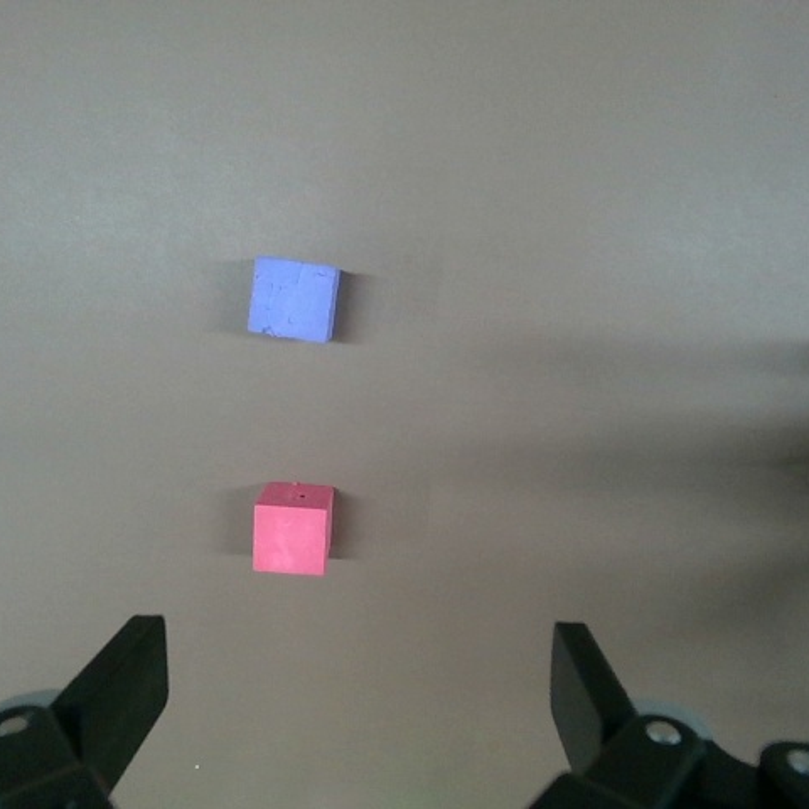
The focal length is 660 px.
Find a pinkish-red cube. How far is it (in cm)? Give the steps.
Position in the image: (294, 528)
Edge pixels: (289, 574), (295, 482)
Size in pixels = √((295 − 289)² + (574 − 482)²) = 92 px
True size ≈ 8.0 cm
Distance = focal length × true size / size in pixels = 660 × 8.0 / 92 = 57.4 cm
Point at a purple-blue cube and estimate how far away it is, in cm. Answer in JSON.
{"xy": [295, 299], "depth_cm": 50.2}
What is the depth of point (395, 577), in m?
0.611
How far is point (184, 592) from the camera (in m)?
0.610
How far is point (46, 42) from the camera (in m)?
0.516
